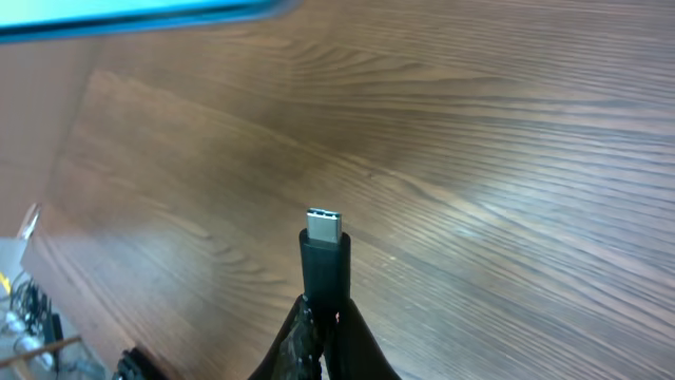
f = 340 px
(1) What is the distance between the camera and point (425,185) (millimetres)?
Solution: 346 millimetres
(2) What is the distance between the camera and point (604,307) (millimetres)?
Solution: 267 millimetres
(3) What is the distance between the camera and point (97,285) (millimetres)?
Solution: 563 millimetres
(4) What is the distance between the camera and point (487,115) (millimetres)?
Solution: 330 millimetres
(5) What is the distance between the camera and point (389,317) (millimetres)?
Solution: 341 millimetres
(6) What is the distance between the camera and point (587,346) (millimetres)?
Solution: 268 millimetres
